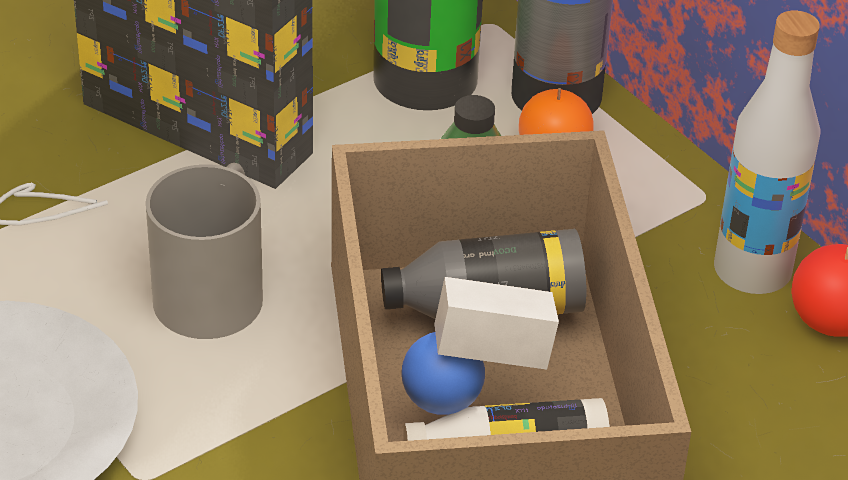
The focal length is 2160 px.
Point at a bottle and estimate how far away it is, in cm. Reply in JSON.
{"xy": [771, 166], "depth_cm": 154.8}
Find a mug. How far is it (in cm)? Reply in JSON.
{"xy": [211, 267], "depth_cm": 152.9}
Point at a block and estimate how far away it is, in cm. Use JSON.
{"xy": [496, 323], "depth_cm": 142.3}
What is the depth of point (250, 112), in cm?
166.3
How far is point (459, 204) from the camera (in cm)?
159.9
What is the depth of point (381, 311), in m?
1.599
